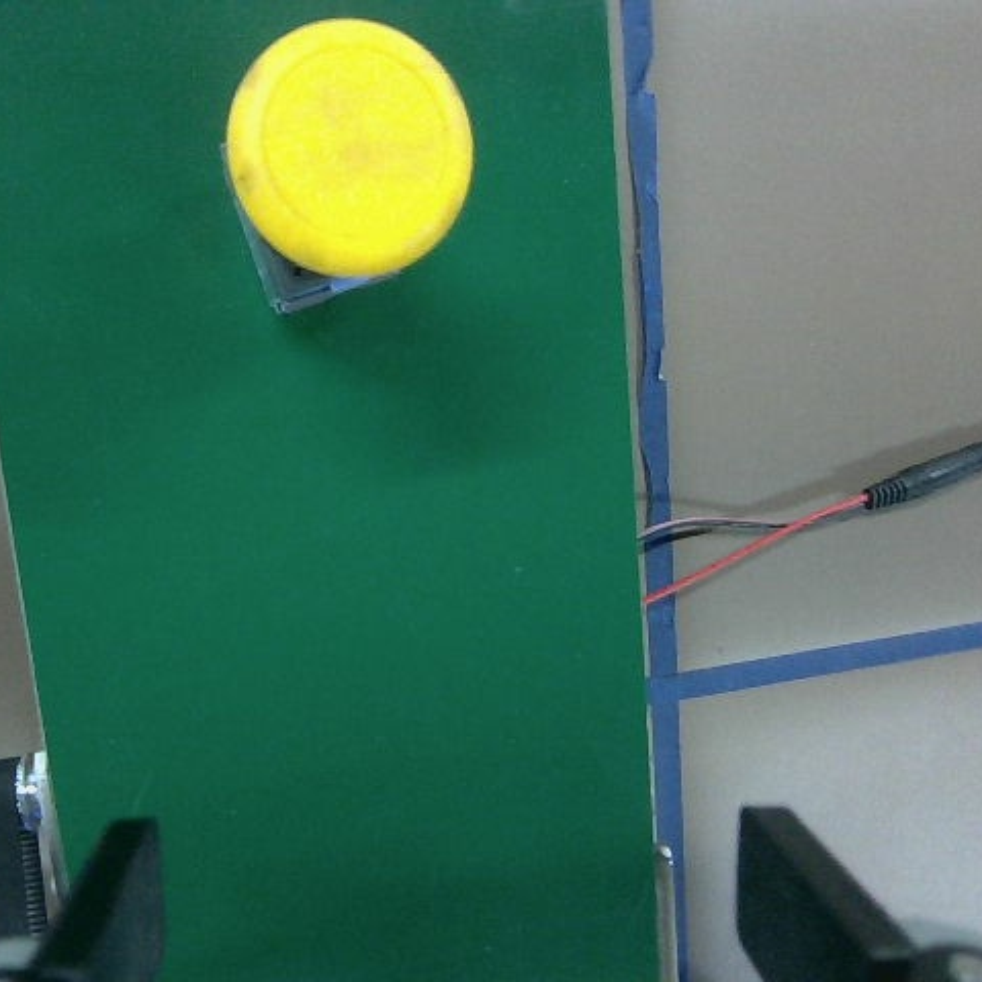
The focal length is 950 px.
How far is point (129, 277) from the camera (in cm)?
21.1
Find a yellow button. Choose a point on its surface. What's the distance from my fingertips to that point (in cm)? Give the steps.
Where the fingertips would meet: at (442, 833), depth ≈ 16.0 cm
Yellow button: at (348, 123), depth ≈ 14.6 cm
Forward = object depth − fingertip depth = 14.6 − 16.0 = -1.4 cm
Right of the fingertips ≈ -1.5 cm
Down from the fingertips ≈ -11.4 cm
Total distance = √(forward² + right² + down²) = √((-1.4)² + (-1.5)² + (-11.4)²) = 11.6 cm
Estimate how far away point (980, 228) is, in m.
0.323
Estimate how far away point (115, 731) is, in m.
0.225
